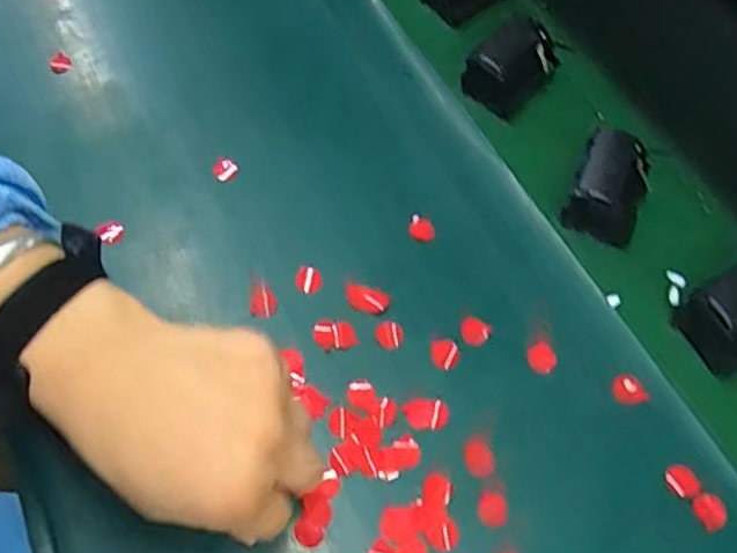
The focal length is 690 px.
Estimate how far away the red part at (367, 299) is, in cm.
42.7
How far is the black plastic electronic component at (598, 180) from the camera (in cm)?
46.5
